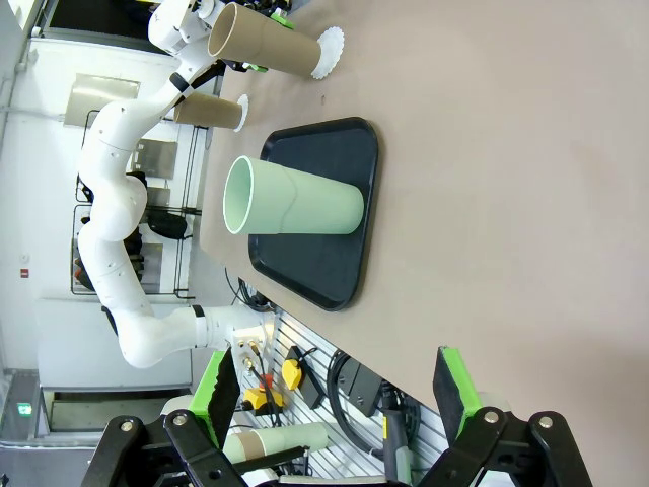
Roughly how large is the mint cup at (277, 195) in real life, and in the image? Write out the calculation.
True span ≈ 17.0 cm
Endpoints: (224, 195), (361, 195)
Span in the image = 361 - 224 = 137 px
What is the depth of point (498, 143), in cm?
31.0
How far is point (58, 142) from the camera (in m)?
3.154
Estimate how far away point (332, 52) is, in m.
0.539
